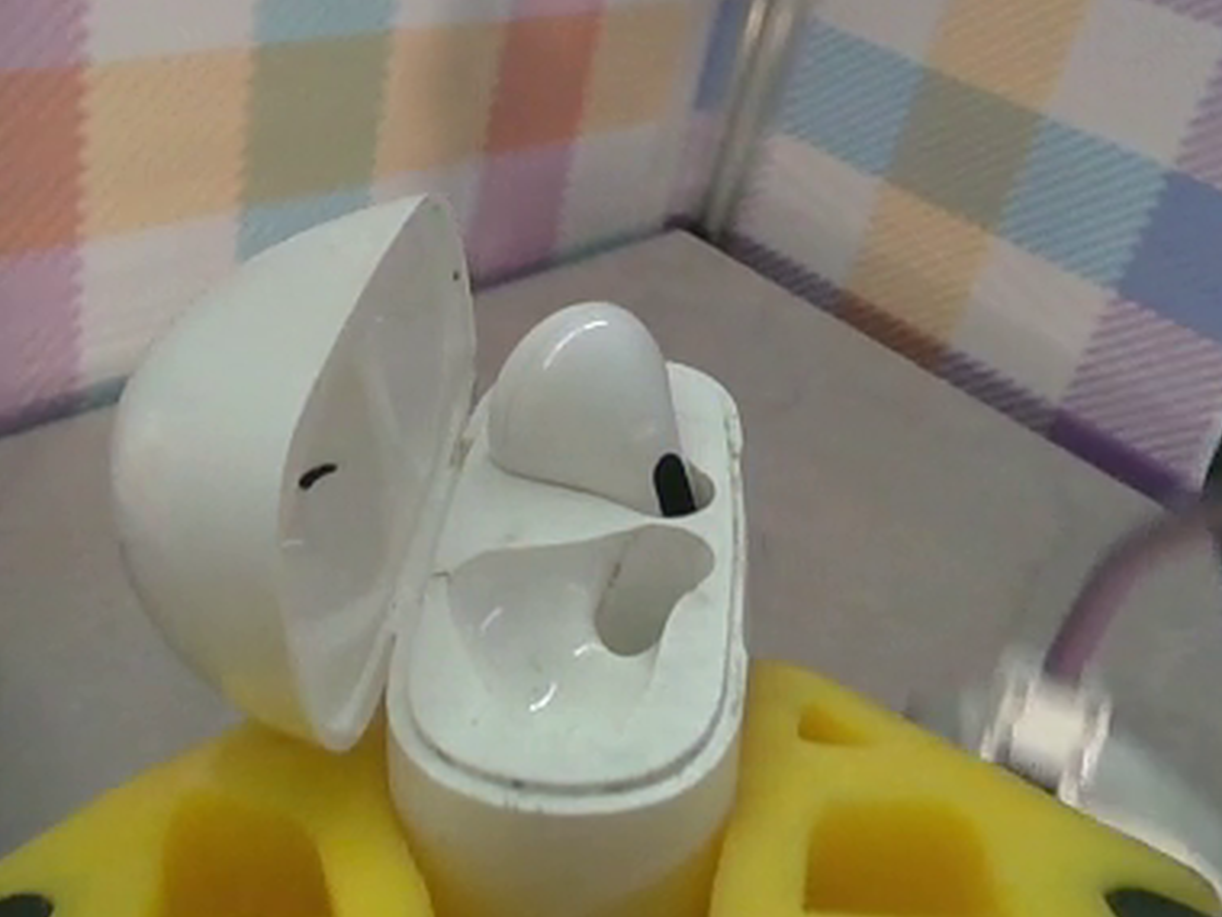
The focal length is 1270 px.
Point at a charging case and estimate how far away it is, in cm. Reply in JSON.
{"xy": [336, 555], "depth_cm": 6.9}
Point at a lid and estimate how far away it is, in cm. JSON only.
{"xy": [294, 419], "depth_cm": 6.6}
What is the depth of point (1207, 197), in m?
0.758
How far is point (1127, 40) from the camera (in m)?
0.771
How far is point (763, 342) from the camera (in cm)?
80.8
